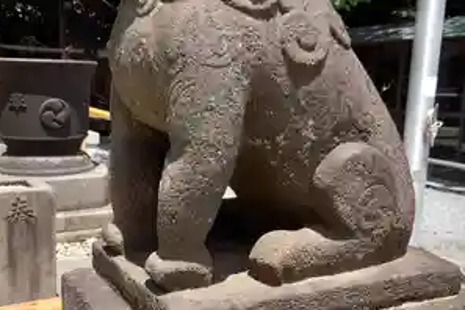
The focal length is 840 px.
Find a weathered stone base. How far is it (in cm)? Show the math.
Pixel: (268, 301)
Edges: (102, 276), (459, 285)
Size in the image = √((459 - 102)² + (285 - 276)²) = 357 px
Physical size ≈ 62.6 cm
Depth = focal length · physical size / size in the image = 840 · 62.6 / 357 = 147.3 cm
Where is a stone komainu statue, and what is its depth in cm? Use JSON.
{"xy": [237, 80], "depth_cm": 139.6}
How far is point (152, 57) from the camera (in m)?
1.414
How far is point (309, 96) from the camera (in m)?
1.459
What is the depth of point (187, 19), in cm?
138.3
